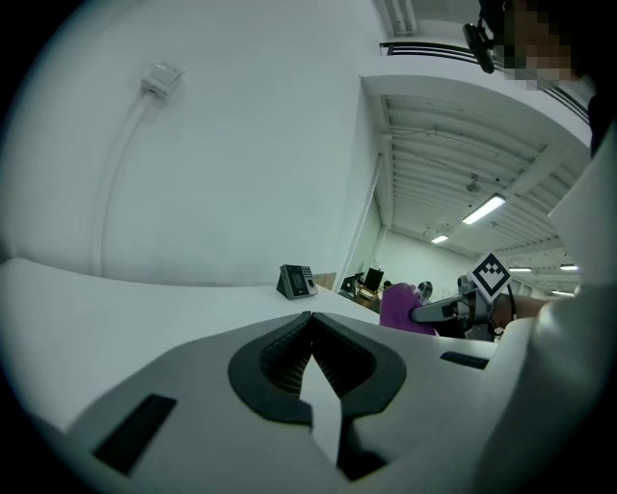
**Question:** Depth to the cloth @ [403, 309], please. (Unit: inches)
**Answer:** 9.3

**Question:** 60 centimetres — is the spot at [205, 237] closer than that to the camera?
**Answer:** Yes.

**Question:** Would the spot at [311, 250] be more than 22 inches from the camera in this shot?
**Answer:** Yes.

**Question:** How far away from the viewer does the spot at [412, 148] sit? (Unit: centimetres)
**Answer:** 156.1

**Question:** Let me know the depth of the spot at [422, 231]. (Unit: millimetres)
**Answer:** 3890

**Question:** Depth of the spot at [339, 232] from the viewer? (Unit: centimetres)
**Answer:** 134.3

